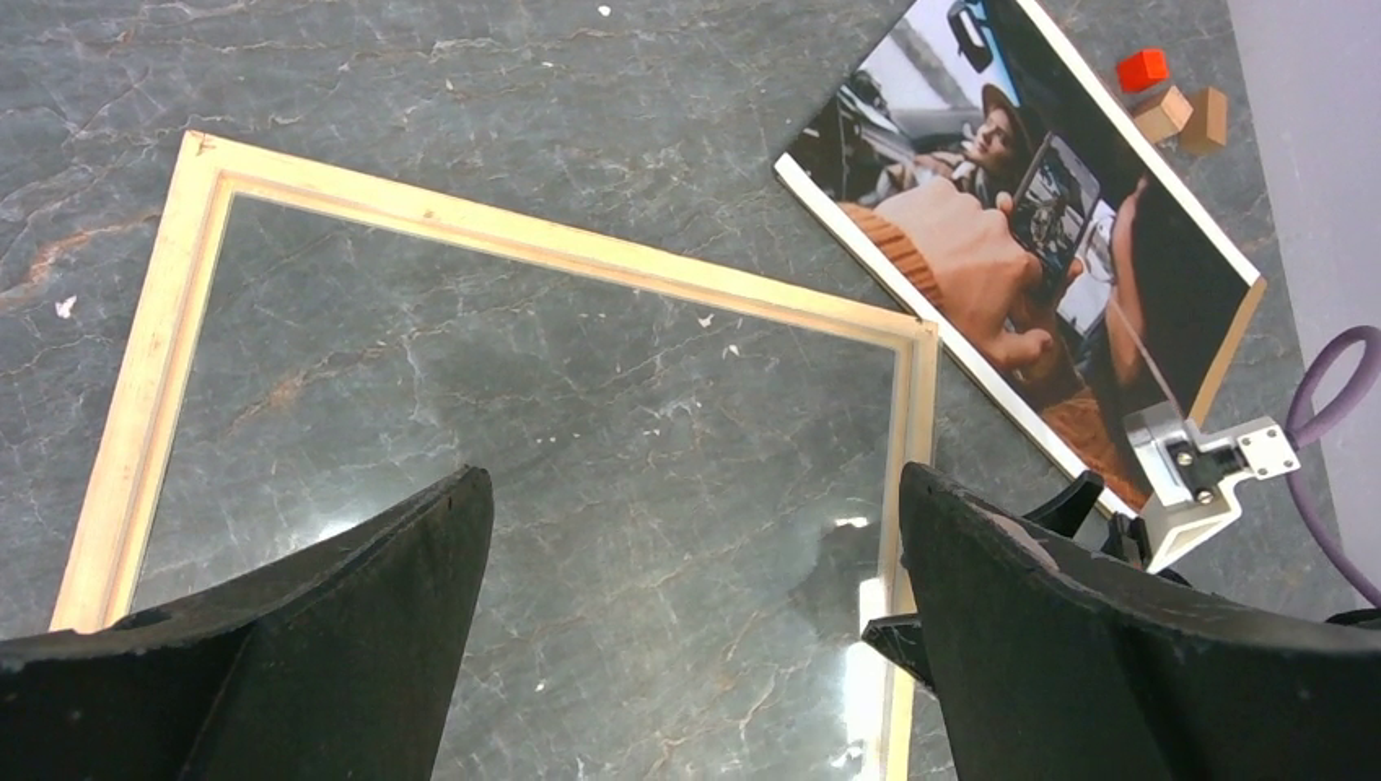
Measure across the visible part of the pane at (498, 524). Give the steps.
Actual size ≈ 38.5 cm
Edges: (173, 448), (858, 608)
Size in pixels = √((858 - 173)² + (608 - 448)²) = 703 px
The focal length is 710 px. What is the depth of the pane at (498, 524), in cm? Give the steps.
Distance = focal length · actual size / size in pixels = 710 · 38.5 / 703 = 38.9 cm
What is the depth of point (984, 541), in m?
0.103
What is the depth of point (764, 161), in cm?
46.2
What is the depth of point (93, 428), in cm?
31.6
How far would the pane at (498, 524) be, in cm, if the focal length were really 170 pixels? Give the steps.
Distance = focal length · actual size / size in pixels = 170 · 38.5 / 703 = 9.3 cm
